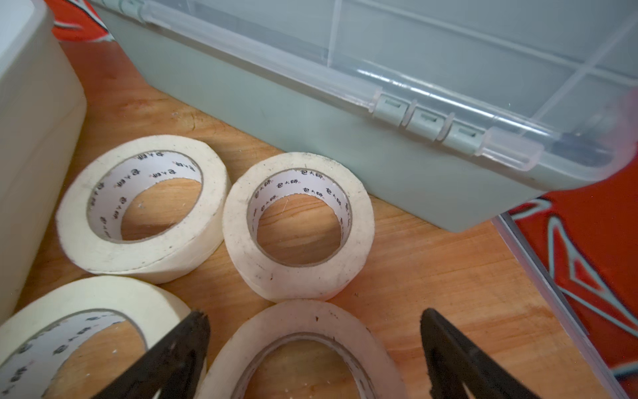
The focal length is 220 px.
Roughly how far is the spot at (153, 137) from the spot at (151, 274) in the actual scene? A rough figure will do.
12 centimeters.
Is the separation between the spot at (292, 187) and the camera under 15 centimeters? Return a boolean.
False
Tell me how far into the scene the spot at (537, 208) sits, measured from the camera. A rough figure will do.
26 centimeters.
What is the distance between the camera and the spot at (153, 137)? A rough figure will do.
20 centimeters.
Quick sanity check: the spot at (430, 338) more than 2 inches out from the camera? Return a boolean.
True
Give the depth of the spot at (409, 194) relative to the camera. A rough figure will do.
19 centimeters.
